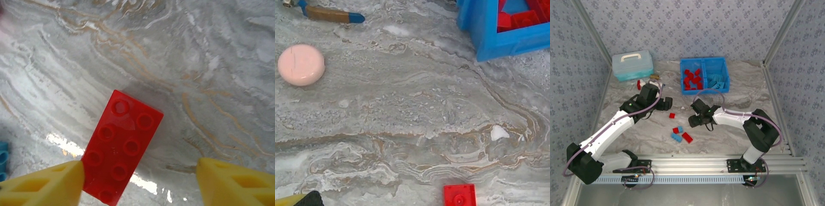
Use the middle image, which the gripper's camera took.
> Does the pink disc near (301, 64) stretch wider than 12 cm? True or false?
false
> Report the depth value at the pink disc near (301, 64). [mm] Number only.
290
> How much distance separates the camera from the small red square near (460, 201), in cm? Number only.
26.6
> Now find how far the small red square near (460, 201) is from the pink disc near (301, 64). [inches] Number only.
8.9
